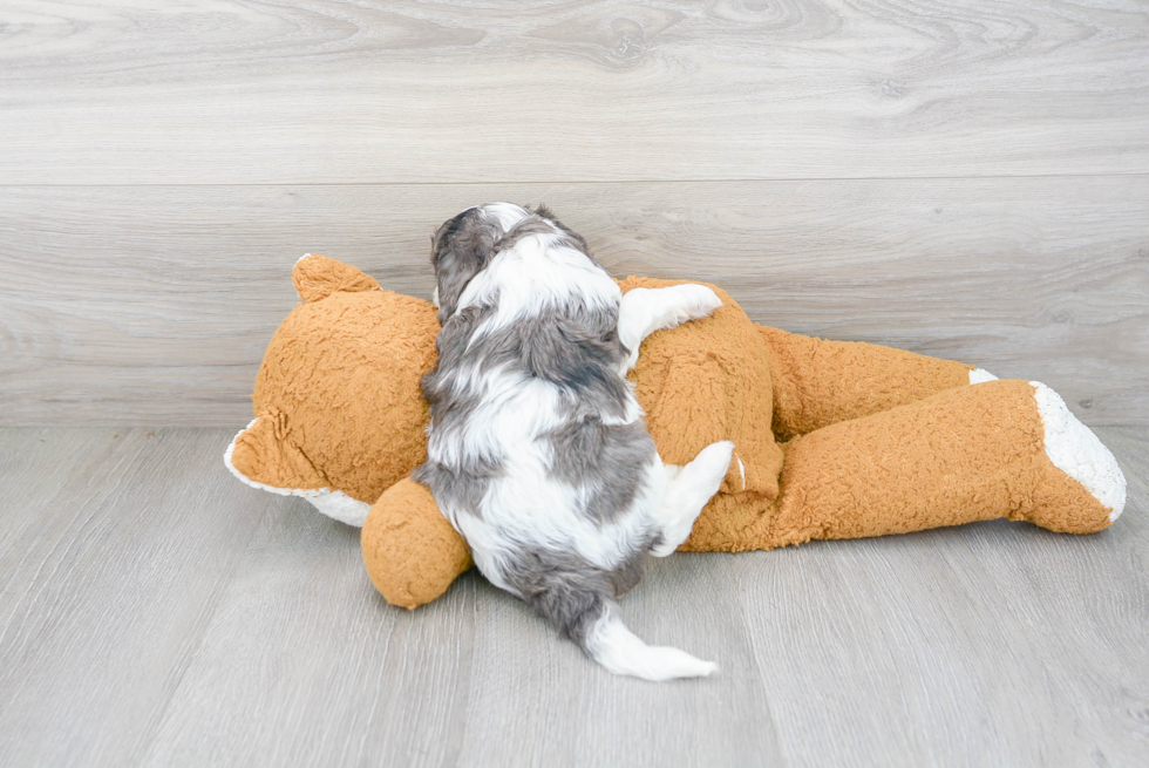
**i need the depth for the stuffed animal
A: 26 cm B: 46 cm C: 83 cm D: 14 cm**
C

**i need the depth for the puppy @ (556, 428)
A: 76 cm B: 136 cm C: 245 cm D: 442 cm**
A

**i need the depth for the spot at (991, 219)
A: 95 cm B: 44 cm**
A

